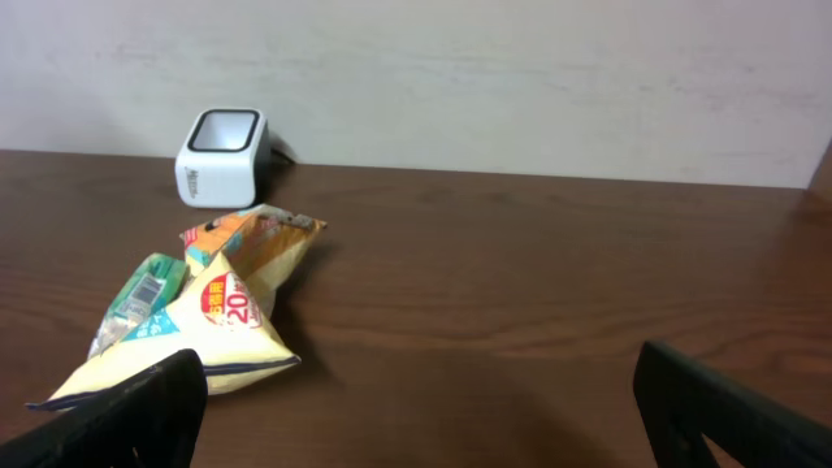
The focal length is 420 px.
1. tcp to the snack bag @ (212, 323) along the approach axis, how far
Answer in centimeters. Return JSON.
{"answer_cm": 11.5}
2. How far is the teal packet @ (151, 287) from me, looking through this camera in centimeters? Return JSON.
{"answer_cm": 29.7}
3. can u tell if the snack bag @ (212, 323) is left or right of gripper
Return JSON.
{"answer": "left"}
4. What lateral offset do the fingertips have to make up to be aligned with the teal packet @ (151, 287) in centimeters? Return JSON. Use signs: + is right.
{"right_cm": -18.6}
